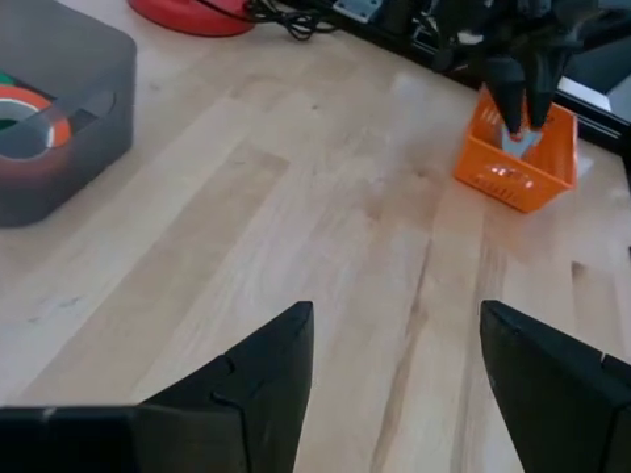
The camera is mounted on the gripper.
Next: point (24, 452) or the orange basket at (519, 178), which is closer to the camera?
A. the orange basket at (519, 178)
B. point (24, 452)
B.
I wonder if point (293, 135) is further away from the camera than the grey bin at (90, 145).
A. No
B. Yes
B.
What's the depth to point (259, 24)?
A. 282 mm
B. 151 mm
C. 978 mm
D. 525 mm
D.
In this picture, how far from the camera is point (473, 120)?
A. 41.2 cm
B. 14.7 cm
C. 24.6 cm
A.
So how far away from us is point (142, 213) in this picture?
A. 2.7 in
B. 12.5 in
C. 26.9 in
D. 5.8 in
B.
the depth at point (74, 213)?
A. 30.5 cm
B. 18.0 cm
A.
